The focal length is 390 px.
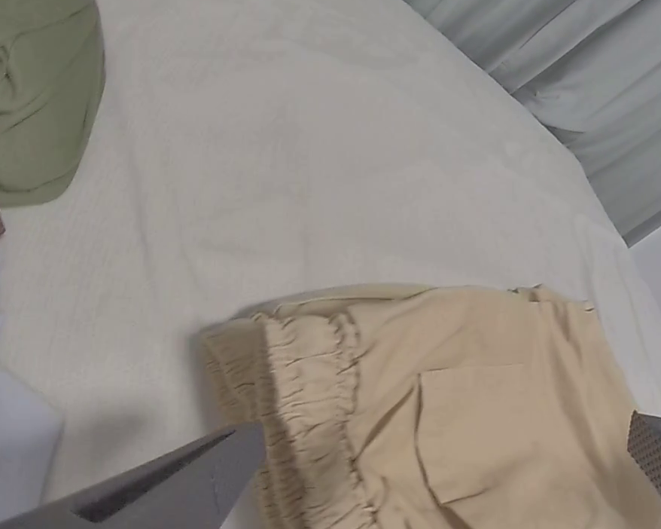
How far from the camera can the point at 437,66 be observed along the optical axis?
0.702 meters

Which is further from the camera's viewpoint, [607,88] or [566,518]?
[607,88]

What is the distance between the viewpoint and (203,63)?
10.69 inches

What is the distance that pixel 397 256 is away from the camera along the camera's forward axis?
0.936ft

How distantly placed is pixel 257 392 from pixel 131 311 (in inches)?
2.84

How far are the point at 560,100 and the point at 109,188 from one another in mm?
1433

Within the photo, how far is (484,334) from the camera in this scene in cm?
21.6

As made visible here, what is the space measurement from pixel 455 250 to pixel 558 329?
0.120 meters

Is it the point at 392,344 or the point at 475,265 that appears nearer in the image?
the point at 392,344

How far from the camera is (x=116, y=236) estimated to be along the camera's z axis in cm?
17.9

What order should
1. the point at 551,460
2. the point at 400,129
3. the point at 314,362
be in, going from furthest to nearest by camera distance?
the point at 400,129 > the point at 551,460 > the point at 314,362

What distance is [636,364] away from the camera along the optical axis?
46.5cm

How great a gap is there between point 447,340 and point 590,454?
0.213m

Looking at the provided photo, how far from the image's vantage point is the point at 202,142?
0.775 feet

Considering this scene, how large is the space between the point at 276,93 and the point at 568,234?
1.900 ft

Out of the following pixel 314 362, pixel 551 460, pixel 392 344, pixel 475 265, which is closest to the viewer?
pixel 314 362

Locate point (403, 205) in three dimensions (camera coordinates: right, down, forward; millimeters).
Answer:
(62, -51, 329)

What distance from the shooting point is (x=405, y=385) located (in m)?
0.176

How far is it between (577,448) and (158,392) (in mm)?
308

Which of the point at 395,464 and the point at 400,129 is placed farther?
the point at 400,129

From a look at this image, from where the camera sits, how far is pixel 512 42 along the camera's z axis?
1.031 metres

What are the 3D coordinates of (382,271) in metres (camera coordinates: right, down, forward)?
(0.035, 0.005, 0.267)

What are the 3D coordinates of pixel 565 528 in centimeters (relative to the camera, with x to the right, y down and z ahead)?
(12.1, 15.4, 17.0)
